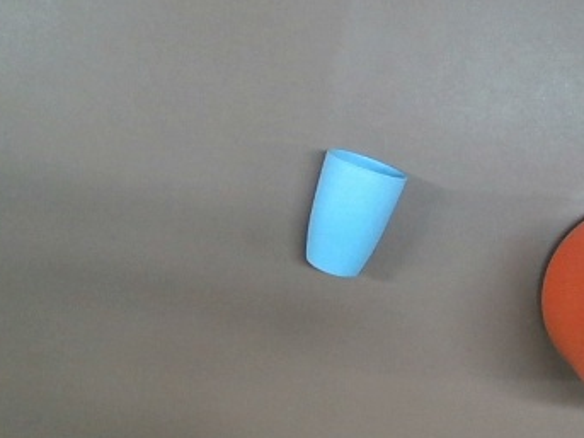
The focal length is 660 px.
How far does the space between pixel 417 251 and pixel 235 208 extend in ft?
0.61

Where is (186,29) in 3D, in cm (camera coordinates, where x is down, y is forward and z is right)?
(-18.2, 65.8, -9.9)

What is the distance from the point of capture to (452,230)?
63.8cm

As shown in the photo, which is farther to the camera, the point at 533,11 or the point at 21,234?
the point at 21,234

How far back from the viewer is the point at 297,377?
2.239ft

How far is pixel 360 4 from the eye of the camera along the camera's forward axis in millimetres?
626

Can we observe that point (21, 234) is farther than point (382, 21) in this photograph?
Yes

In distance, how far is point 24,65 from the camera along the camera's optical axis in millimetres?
689

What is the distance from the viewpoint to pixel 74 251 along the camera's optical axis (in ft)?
2.31

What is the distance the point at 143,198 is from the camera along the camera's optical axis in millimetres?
686

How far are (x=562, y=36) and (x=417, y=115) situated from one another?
0.509 ft

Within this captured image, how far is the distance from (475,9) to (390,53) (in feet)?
0.30

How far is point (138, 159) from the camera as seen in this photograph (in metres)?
0.68

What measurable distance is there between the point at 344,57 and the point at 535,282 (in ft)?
0.95

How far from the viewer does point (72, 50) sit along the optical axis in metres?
0.68

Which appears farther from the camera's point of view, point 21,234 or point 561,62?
point 21,234

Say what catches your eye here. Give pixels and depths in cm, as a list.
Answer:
- cup [353,212]: 58.3 cm

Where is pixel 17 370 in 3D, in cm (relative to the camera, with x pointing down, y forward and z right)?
(15.9, 73.2, -28.4)
